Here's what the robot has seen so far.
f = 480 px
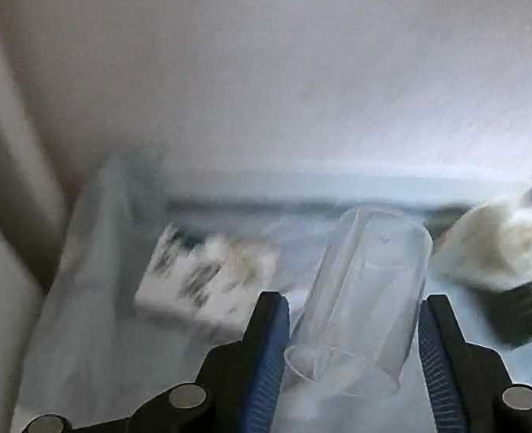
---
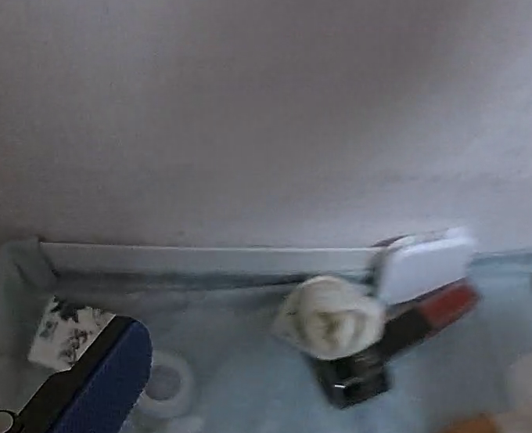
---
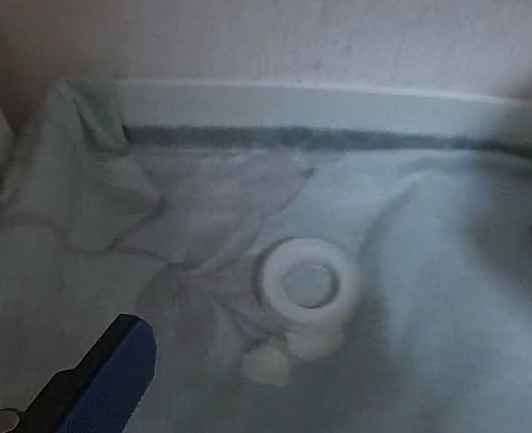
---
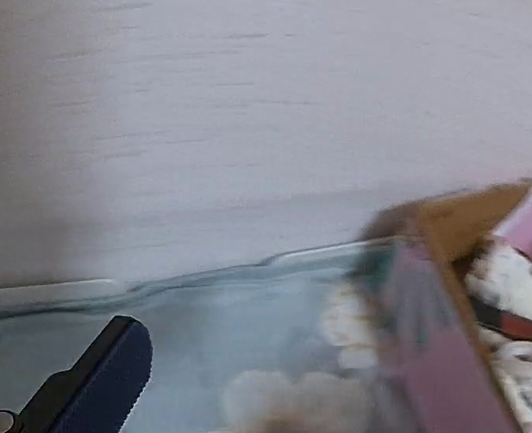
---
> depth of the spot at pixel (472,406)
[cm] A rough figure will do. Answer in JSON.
{"value_cm": 28}
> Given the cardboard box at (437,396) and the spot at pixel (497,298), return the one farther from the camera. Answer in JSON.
{"value": "spot at pixel (497,298)"}
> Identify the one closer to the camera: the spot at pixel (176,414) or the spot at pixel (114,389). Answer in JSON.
{"value": "spot at pixel (114,389)"}
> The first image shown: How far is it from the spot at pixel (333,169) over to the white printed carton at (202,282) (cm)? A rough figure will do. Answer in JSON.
{"value_cm": 10}
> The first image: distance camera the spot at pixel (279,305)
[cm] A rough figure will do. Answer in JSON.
{"value_cm": 11}
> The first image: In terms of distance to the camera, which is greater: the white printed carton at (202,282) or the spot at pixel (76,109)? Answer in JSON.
{"value": "white printed carton at (202,282)"}
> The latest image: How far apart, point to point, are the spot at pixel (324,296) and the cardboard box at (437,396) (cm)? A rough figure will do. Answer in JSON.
{"value_cm": 13}
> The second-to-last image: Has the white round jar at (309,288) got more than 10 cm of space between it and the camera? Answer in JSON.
{"value": true}
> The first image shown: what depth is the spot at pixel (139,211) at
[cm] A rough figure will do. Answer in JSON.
{"value_cm": 28}
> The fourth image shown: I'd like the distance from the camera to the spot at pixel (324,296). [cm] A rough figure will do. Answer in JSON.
{"value_cm": 40}
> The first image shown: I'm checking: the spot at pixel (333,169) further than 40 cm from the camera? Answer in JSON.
{"value": false}
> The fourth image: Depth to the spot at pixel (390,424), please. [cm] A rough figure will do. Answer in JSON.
{"value_cm": 36}
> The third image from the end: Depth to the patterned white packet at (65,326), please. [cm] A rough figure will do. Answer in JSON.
{"value_cm": 30}
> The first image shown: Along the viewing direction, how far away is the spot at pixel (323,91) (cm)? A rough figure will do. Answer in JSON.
{"value_cm": 22}
